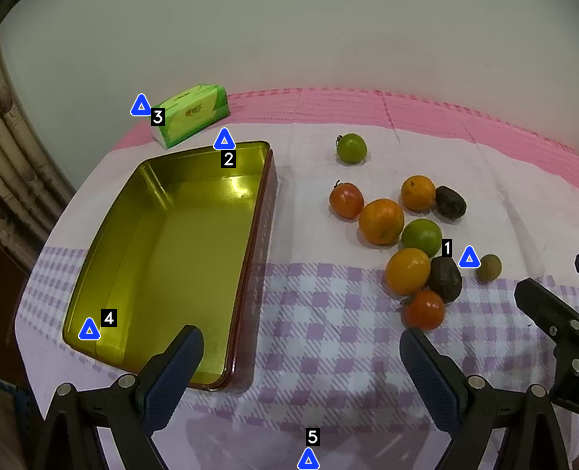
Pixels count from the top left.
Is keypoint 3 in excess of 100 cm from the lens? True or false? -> false
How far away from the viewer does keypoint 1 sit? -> ~19.8 cm
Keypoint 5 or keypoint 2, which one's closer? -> keypoint 5
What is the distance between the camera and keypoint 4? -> ~17.7 cm
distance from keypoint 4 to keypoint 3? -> ~57.1 cm
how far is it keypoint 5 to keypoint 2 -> ~39.5 cm
